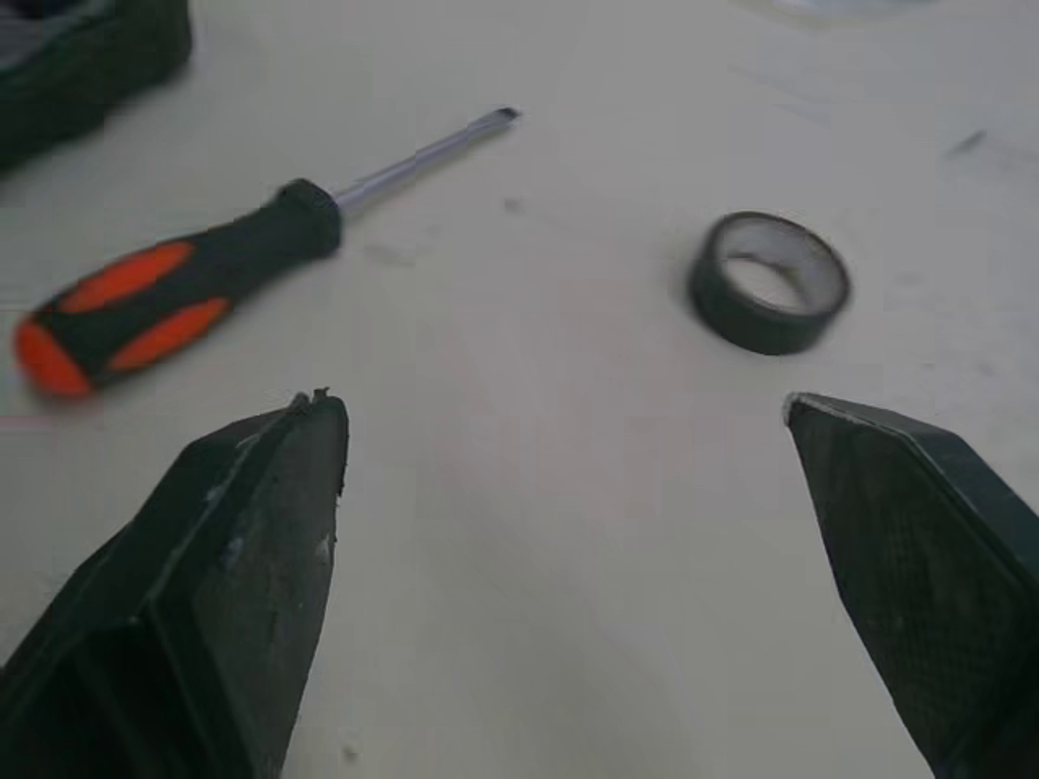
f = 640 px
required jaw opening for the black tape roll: 0.049 meters.
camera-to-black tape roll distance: 0.206 meters.
